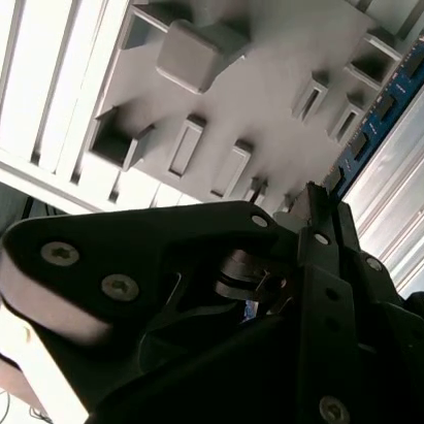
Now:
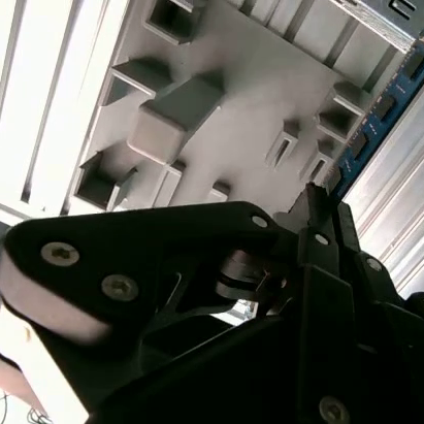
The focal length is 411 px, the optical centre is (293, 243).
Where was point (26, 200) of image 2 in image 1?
[36, 162]
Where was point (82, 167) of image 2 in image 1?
[97, 119]
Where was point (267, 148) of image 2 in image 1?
[294, 102]
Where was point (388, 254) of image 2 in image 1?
[416, 220]
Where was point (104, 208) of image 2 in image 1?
[120, 168]
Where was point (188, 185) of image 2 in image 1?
[209, 142]
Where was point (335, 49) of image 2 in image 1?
out of view
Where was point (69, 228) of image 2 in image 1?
on the gripper
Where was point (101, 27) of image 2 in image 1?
out of view
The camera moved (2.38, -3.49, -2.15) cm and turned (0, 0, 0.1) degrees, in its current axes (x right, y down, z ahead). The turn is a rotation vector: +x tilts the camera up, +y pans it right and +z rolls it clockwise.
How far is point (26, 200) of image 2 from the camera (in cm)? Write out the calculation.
In image 1: (36, 162)
Lens distortion: too large to triangulate
Depth ≈ 42.2 cm
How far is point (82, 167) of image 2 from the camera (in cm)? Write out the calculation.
In image 1: (97, 119)
Lens distortion: small
With the camera's turn undone = (97, 119) rotated by (0, 0, -0.1) degrees = (97, 119)
Disparity in y = 119 − 167 = -48 px
Pixels from centre = 119 − 243 = -124 px
Depth = (focal length × move down − pixels from centre × move ahead) ÷ disparity = (411 × (-3.49) − (-124) × (-2.15)) ÷ (-48) = (-1434.39 − 266.6) ÷ (-48) = -1700.99 ÷ (-48) = 35.4 cm
